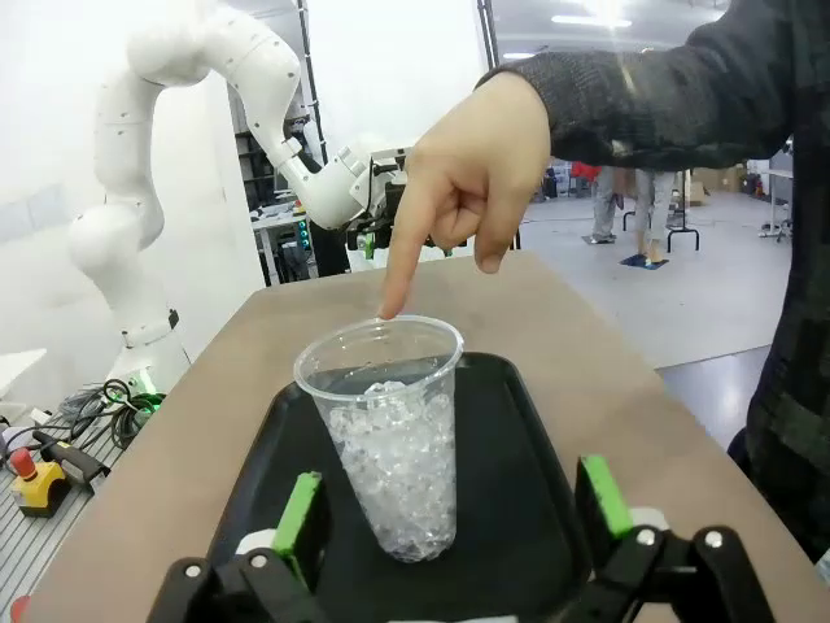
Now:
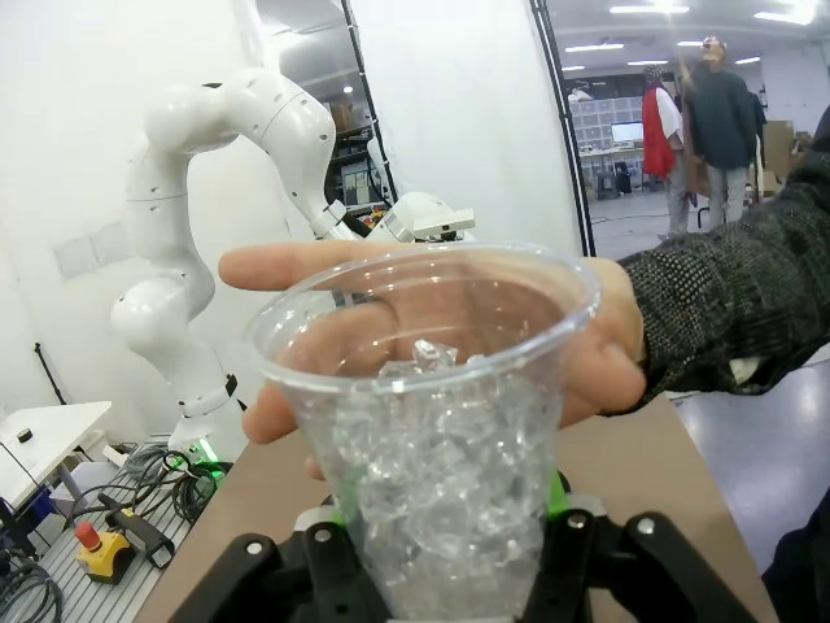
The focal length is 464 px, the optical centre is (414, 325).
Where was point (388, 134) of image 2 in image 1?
[326, 116]
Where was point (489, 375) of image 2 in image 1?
moved
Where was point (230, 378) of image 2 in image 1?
[172, 312]
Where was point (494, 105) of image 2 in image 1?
[433, 94]
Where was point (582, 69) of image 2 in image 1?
hidden
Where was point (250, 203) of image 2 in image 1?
[192, 169]
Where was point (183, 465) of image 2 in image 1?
[122, 397]
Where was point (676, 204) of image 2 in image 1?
[602, 206]
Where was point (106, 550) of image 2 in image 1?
[42, 480]
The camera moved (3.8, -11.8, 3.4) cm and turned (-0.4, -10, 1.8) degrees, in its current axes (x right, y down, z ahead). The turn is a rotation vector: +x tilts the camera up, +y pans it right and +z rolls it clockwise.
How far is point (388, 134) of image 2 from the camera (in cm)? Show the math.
Same point in image 1: (326, 116)
Lens distortion: too large to triangulate
Estimated depth ~ 209.2 cm
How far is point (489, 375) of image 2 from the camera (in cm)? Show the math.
Same point in image 1: it moved, so can't triangulate
Estimated depth ~ 7.6 cm
